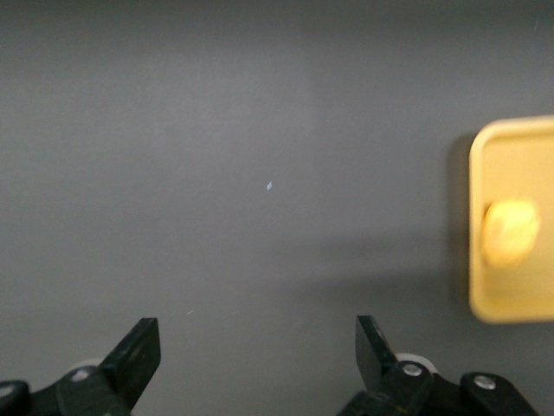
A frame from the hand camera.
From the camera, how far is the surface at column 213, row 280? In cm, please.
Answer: 47.6 centimetres
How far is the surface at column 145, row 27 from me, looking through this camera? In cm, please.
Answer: 44.2 centimetres
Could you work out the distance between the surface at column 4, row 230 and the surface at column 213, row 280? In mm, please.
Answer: 308 millimetres
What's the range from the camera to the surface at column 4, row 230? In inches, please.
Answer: 18.8 inches
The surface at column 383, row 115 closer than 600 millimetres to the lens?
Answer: yes
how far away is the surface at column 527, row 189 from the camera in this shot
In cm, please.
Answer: 44.7 centimetres
